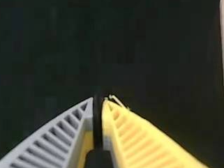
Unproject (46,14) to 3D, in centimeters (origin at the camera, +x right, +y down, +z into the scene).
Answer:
(-3.5, -3.6, 16.5)

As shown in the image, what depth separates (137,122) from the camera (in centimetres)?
11.2

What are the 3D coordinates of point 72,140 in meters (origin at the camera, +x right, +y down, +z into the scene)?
(-0.012, 0.017, 0.102)

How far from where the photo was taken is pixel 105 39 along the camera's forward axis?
16.2cm

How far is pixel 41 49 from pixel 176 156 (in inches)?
3.73

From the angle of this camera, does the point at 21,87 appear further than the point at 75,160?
Yes

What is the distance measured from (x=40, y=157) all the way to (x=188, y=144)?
8.2 cm

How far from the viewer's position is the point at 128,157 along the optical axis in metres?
0.10

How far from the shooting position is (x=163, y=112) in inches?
6.11

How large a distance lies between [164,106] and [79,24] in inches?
2.36

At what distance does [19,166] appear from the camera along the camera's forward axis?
0.293ft

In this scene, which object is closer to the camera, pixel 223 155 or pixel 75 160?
pixel 75 160

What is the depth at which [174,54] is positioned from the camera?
6.34 inches

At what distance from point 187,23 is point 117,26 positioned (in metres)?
0.04

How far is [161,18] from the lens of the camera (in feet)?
0.54

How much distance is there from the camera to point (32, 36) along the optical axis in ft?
0.53

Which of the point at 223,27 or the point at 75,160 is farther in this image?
the point at 223,27

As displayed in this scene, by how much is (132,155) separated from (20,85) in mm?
82

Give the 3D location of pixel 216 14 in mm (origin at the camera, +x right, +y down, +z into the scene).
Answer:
(56, -37, 166)

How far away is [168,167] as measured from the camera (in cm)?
9.0

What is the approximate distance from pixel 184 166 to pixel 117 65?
7.9cm
